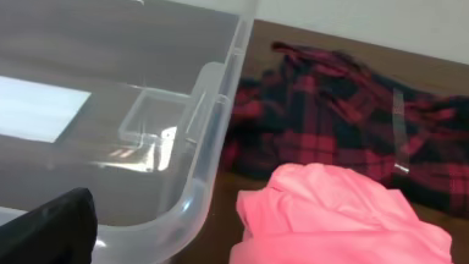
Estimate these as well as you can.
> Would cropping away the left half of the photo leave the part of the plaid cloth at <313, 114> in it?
Yes
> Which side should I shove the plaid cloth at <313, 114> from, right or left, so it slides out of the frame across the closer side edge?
Left
